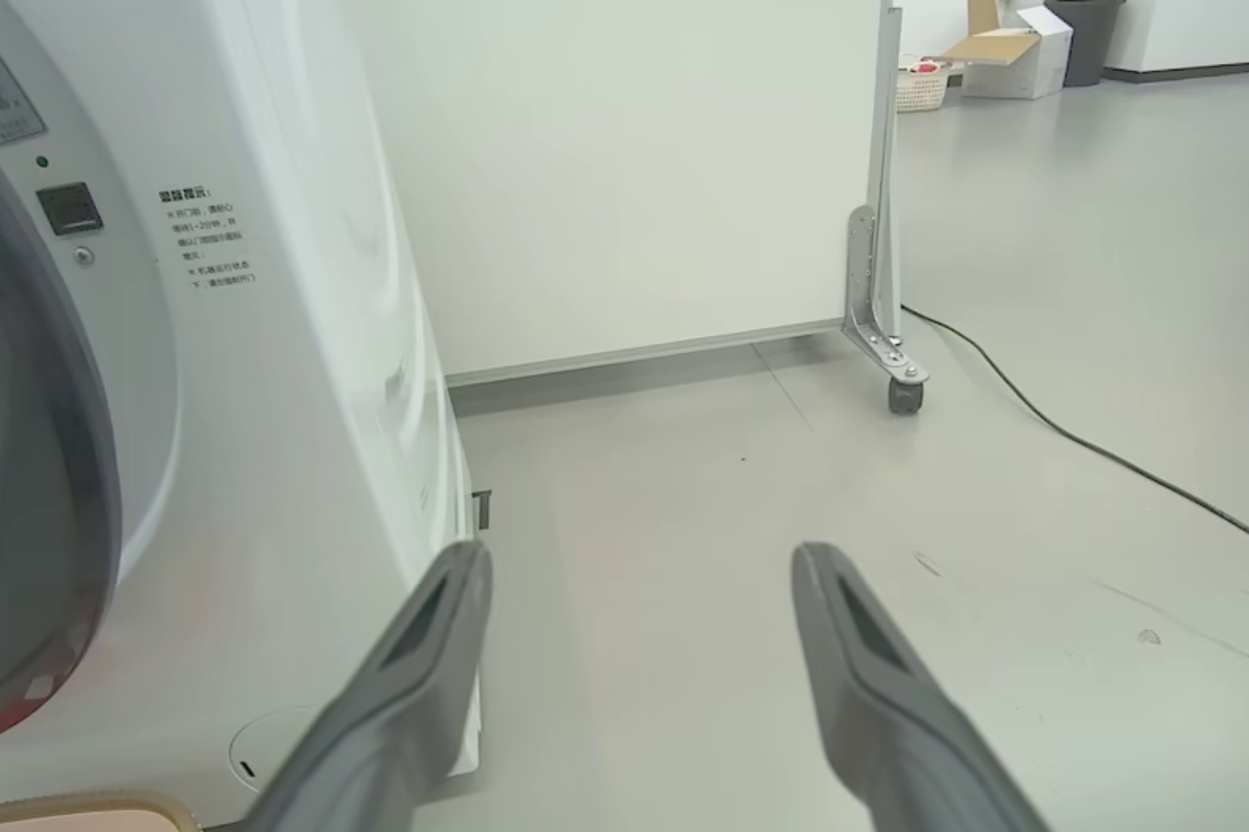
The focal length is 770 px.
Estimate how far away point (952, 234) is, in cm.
152.7
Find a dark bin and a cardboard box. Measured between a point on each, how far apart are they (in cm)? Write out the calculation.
Dark bin: pixel (1089, 14), depth ~ 258.0 cm
Cardboard box: pixel (1012, 58), depth ~ 254.3 cm
Gap in the image plane ~ 35.2 cm
Depth gap = 258.0 - 254.3 = 3.7 cm
Straight-line distance = sqrt(gap in the image plane**2 + depth gap**2) = sqrt(35.2**2 + 3.7**2) = 35.4 cm
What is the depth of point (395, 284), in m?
0.61
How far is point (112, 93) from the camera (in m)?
0.30
